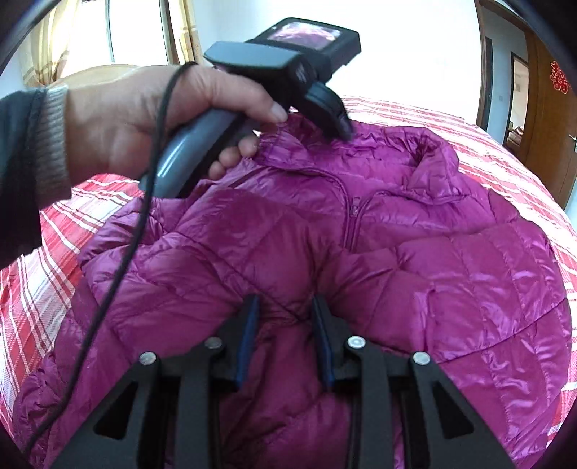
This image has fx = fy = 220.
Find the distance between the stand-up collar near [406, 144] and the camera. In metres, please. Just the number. 0.225
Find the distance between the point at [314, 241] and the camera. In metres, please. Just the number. 0.137
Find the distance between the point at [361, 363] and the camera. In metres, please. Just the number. 0.063
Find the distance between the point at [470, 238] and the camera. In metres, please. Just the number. 0.121
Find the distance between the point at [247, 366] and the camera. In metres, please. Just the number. 0.079
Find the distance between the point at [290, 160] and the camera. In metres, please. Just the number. 0.187
